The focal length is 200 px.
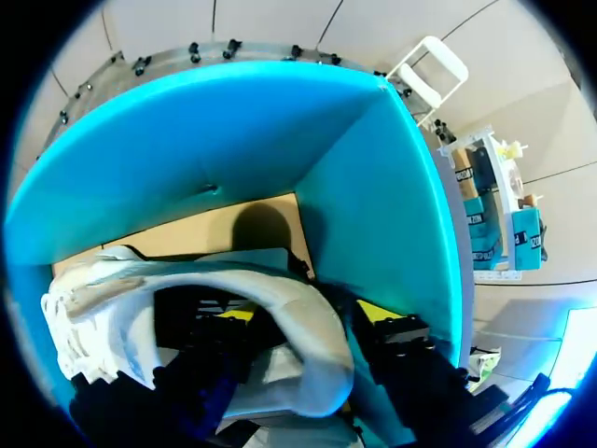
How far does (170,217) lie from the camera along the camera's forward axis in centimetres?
12.9

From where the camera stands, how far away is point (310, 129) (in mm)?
77

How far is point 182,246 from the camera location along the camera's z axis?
142 mm

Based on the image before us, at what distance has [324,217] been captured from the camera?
5.19 inches

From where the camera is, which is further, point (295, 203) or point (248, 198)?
point (295, 203)

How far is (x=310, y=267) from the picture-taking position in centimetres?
17.6

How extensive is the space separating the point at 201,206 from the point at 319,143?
10.2 centimetres

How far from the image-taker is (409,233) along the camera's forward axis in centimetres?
6.6

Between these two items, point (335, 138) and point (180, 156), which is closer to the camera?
point (180, 156)

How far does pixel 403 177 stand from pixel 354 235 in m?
0.047

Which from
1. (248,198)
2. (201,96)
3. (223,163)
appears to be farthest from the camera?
(248,198)

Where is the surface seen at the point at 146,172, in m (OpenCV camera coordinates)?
(-0.072, -0.025, 0.060)

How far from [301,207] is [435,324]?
0.445 feet

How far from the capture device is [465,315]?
267 mm

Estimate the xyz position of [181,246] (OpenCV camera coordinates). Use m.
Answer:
(-0.112, 0.015, 0.142)

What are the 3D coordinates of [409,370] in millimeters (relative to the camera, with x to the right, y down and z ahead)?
(33, 48, 48)

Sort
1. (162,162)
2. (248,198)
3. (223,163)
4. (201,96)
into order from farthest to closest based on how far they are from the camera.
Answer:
(248,198) → (223,163) → (162,162) → (201,96)

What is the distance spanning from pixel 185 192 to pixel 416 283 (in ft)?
0.421

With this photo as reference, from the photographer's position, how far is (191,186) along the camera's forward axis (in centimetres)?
9.5

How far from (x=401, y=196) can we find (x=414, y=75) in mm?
1622

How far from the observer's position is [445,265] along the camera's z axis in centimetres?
5.3

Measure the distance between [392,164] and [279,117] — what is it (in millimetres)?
45

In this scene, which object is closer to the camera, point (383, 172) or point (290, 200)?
point (383, 172)
